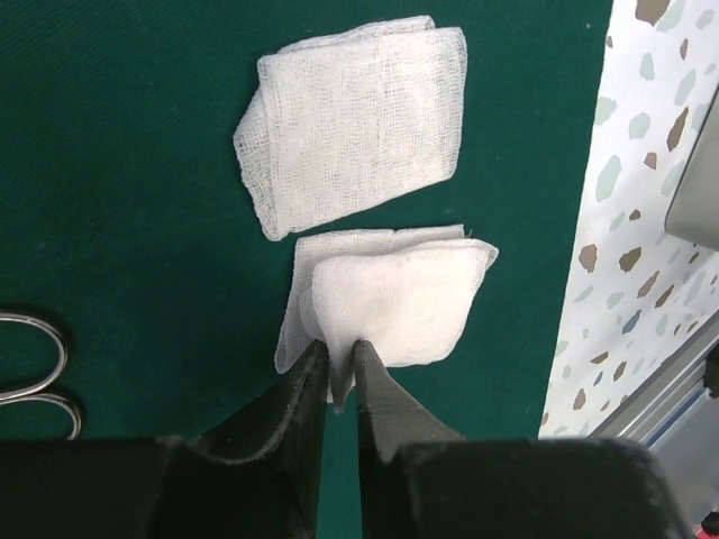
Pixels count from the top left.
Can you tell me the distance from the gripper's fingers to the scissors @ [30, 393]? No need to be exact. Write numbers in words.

Nine centimetres.

